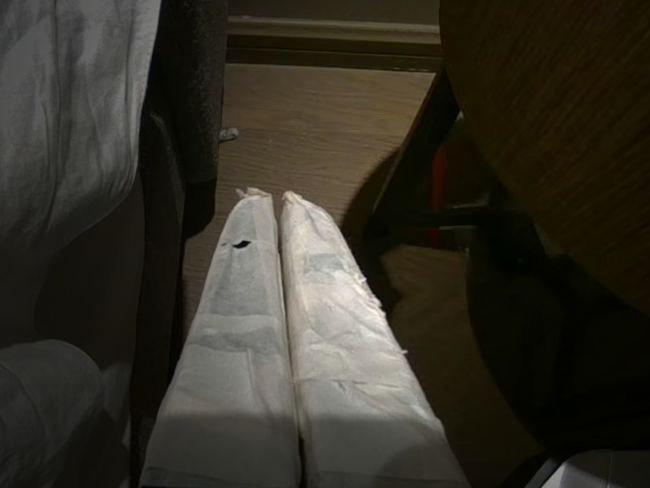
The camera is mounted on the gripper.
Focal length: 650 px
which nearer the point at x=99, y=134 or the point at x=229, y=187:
the point at x=99, y=134
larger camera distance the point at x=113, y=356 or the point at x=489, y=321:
the point at x=489, y=321
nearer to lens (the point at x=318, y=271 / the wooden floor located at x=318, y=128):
the point at x=318, y=271
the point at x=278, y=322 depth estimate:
9.8 centimeters
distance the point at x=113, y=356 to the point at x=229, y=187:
45.6 centimeters
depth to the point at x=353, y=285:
10.7 centimeters
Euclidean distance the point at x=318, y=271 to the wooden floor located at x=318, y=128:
71.2 centimeters
